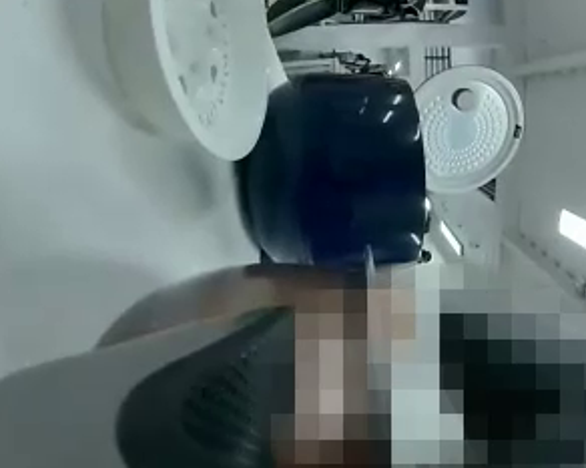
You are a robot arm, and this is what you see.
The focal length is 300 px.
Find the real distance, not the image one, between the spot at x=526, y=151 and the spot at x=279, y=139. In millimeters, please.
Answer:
Around 3328 mm.
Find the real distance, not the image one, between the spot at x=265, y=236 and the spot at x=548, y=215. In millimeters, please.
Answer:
Around 3104 mm.
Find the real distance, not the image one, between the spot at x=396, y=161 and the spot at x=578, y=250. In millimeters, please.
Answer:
Around 2766 mm.
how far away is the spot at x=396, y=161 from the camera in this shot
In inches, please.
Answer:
Roughly 10.7 in.
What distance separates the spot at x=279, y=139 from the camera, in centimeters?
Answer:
Somewhere near 29.5 cm.
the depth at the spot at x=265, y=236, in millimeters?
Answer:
Somewhere near 339 mm.
